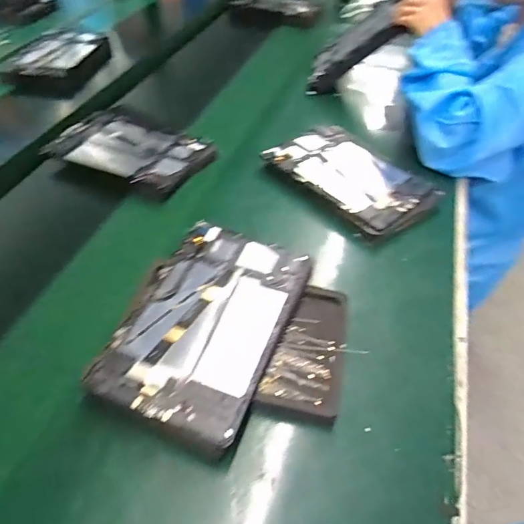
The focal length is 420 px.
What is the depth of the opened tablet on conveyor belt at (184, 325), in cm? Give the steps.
Edge pixels: (254, 240), (152, 426)
Real size ≈ 23.4 cm
Size in the image = √((254 - 152)² + (426 - 240)²) = 212 px
Depth = focal length × real size / size in the image = 420 × 23.4 / 212 = 46.4 cm
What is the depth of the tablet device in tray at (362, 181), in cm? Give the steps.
Edge pixels: (288, 141), (418, 221)
Real size ≈ 24.6 cm
Size in the image = √((418 - 288)² + (221 - 141)²) = 153 px
Depth = focal length × real size / size in the image = 420 × 24.6 / 153 = 67.5 cm
